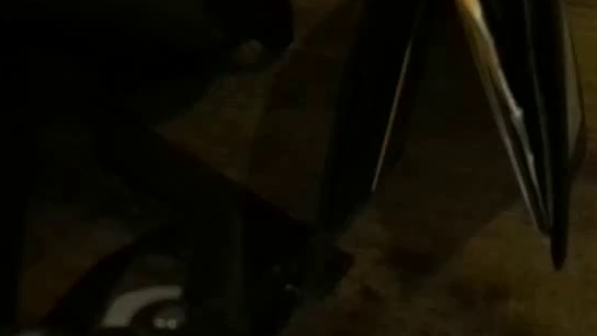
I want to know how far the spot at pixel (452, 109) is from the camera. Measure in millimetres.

I'd say 302 millimetres.

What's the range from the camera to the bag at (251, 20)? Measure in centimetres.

Approximately 25.5 centimetres.

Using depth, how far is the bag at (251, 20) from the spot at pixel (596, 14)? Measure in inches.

About 4.8 inches.

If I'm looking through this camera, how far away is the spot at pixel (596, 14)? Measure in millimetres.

About 281 millimetres.

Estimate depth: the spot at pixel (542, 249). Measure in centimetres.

Depth: 32.0 centimetres.

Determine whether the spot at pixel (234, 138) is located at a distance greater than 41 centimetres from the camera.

no

